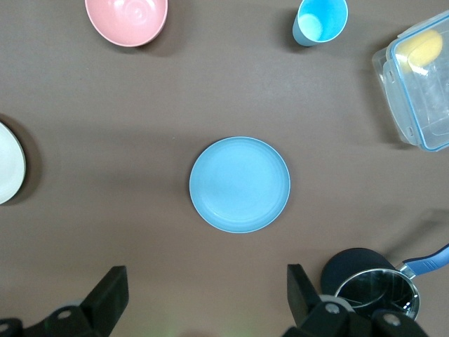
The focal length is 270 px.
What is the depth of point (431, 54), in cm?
45.4
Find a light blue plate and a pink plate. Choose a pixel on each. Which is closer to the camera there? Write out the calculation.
Light blue plate: at (239, 177), depth ≈ 55.2 cm
Pink plate: at (127, 22), depth ≈ 49.1 cm
Comparison: 49.1 < 55.2
Answer: pink plate
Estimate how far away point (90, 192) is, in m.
0.570
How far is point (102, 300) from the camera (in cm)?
11.8
